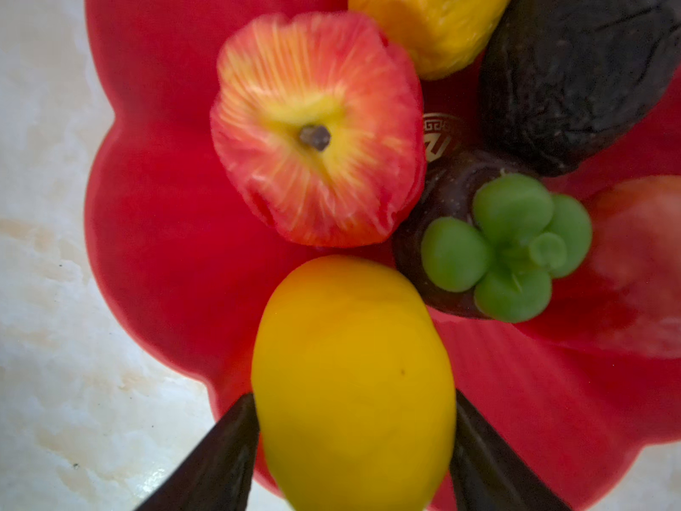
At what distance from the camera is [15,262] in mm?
153

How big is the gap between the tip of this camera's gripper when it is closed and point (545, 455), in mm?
88

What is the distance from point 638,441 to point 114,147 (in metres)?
0.21

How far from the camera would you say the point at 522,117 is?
0.09 metres

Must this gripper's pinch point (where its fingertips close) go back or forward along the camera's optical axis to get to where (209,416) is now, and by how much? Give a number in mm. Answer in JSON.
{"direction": "forward", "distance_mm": 69}

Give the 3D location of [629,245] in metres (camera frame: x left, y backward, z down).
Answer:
(-0.093, -0.089, -0.003)

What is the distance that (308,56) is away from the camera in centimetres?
6.7

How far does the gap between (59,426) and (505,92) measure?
268 millimetres

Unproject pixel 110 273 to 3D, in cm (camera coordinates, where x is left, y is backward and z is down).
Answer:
(7.7, -9.8, 0.5)

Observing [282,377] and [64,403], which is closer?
[282,377]

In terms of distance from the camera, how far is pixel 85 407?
6.59 inches

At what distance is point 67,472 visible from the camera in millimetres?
176

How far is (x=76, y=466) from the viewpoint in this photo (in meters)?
0.17

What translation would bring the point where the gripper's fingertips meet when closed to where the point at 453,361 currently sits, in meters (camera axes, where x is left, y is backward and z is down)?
(-0.052, -0.045, 0.001)

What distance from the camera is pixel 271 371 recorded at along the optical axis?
0.265 feet

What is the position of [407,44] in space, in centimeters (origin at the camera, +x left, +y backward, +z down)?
(-2.2, -8.9, -6.3)

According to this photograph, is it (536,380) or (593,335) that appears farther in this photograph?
(536,380)

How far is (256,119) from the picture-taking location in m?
0.07

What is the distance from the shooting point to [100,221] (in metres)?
0.10

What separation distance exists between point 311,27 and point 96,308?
0.17 meters

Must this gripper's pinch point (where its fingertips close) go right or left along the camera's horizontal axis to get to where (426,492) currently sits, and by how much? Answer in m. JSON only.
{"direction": "right", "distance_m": 0.017}

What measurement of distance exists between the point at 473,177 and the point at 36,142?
0.20 m

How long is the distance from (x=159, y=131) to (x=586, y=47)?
0.443 feet

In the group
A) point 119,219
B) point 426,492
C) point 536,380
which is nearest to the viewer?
point 426,492

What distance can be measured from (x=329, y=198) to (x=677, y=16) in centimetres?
11.0

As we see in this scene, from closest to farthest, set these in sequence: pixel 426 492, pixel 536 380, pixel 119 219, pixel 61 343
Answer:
pixel 426 492, pixel 119 219, pixel 536 380, pixel 61 343
